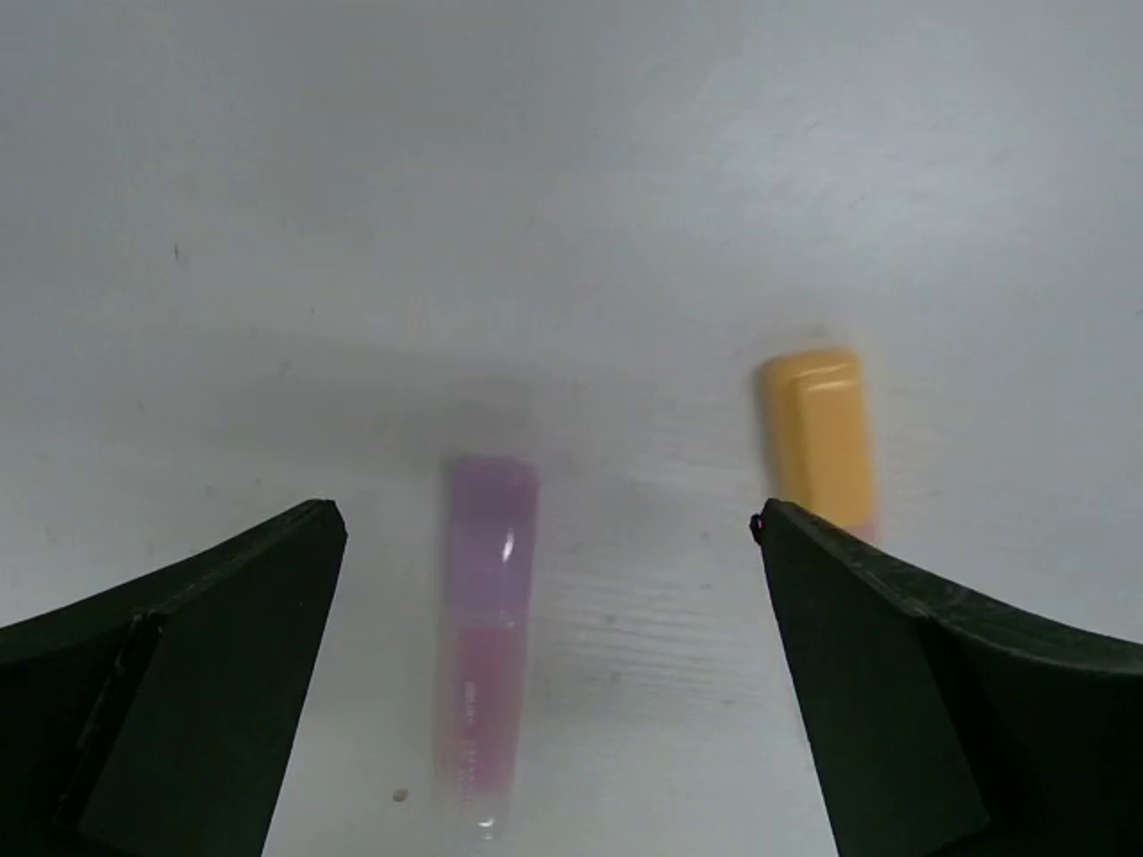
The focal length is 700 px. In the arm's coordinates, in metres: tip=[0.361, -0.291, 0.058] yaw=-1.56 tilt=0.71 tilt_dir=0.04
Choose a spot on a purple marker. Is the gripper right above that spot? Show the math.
Purple marker: at (493, 490)
Going straight down, the gripper lands at: (559, 469)
Offset right in the image ≈ -0.017 m
Offset up in the image ≈ -0.005 m
Image right, in the arm's axes = (cos(yaw), sin(yaw)) = (cos(-1.56), sin(-1.56)) = (0.011, -1.000)
Image up, in the arm's axes = (-sin(yaw), cos(yaw)) = (1.000, 0.011)
Move = offset right * image right + offset up * image up = -0.017 * (0.011, -1.000) + (-0.005) * (1.000, 0.011) = (-0.005, 0.017) m
Goal = tip + move = (0.361, -0.291) + (-0.005, 0.017) = (0.356, -0.274) m
Distance to move = sqrt((-0.005)^2 + 0.017^2) = 0.018 m
Lined up (within 0.02 m)? 0.018 < 0.02, so yes
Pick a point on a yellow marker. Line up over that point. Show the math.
Yellow marker: at (815, 388)
Going straight down, the gripper lands at: (559, 469)
Offset right in the image ≈ 0.064 m
Offset up in the image ≈ 0.023 m
Image right, in the arm's axes = (cos(yaw), sin(yaw)) = (cos(-1.56), sin(-1.56)) = (0.011, -1.000)
Image up, in the arm's axes = (-sin(yaw), cos(yaw)) = (1.000, 0.011)
Move = offset right * image right + offset up * image up = 0.064 * (0.011, -1.000) + 0.023 * (1.000, 0.011) = (0.024, -0.064) m
Goal = tip + move = (0.361, -0.291) + (0.024, -0.064) = (0.385, -0.355) m
Distance to move = sqrt(0.024^2 + (-0.064)^2) = 0.068 m
Lined up before the move (within 0.02 m)? 0.068 >= 0.02, so no
